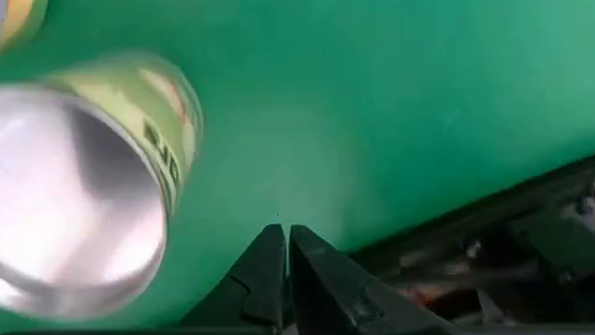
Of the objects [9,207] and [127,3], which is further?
[127,3]

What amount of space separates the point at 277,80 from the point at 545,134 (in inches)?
5.74

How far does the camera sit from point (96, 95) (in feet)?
0.357

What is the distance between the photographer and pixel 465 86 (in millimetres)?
212

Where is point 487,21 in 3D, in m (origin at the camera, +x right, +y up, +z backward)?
(0.089, 0.069, -0.201)

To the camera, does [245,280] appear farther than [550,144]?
No

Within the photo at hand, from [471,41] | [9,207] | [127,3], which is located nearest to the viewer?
[9,207]

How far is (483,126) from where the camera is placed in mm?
221

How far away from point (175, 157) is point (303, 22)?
0.097 meters

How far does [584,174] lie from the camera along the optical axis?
224 mm

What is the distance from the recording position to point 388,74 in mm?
206

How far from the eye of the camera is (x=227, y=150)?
21.1 centimetres

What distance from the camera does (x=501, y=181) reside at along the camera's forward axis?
0.234 m

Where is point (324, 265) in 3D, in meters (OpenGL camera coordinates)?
(0.005, -0.020, -0.080)

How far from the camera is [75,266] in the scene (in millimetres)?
129

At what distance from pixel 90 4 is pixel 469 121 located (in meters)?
0.197

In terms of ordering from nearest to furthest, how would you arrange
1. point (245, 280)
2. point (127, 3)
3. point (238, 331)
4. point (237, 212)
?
point (238, 331)
point (245, 280)
point (127, 3)
point (237, 212)

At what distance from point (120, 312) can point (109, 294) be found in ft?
0.421

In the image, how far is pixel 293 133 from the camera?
212 mm

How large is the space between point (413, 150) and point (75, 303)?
6.90 inches

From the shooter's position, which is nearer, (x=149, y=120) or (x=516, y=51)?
(x=149, y=120)

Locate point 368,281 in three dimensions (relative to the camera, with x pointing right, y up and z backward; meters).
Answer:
(0.013, -0.021, -0.074)
